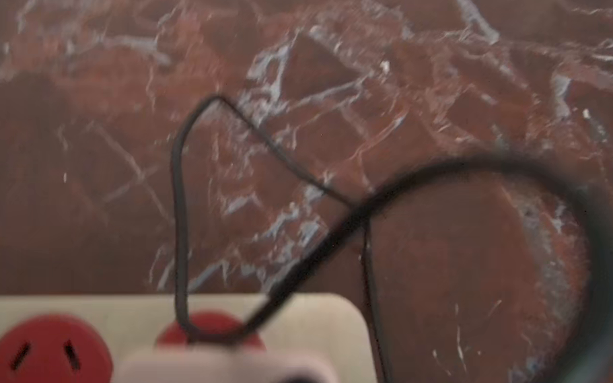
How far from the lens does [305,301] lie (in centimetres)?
14.5

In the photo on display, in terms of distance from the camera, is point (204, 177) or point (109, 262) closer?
point (109, 262)

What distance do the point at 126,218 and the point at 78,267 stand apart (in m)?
0.03

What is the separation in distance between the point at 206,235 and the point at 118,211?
0.120 feet

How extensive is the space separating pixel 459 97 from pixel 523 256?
8.0 cm

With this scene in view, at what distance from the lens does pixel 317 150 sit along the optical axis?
0.694ft

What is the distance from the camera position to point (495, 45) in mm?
277

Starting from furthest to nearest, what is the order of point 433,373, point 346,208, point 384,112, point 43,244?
point 384,112
point 346,208
point 433,373
point 43,244

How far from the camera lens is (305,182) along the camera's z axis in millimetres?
201

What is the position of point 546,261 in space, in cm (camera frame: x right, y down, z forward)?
(9.5, 2.7, 21.5)

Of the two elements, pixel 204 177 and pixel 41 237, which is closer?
pixel 41 237

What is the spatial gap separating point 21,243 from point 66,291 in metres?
0.03

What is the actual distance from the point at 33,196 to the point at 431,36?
0.22m

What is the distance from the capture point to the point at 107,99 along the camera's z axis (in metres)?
0.19

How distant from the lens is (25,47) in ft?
0.64

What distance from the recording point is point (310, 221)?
0.632 ft

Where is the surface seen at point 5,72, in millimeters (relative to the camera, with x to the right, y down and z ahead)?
(-139, -52, 185)

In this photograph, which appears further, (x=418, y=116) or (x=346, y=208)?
(x=418, y=116)

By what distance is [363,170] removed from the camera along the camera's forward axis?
213mm

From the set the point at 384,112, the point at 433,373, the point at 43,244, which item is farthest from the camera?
the point at 384,112

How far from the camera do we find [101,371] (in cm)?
11.6

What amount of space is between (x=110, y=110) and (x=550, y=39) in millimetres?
247

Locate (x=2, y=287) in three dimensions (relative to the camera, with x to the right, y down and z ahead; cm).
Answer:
(-10.9, 3.3, 14.4)
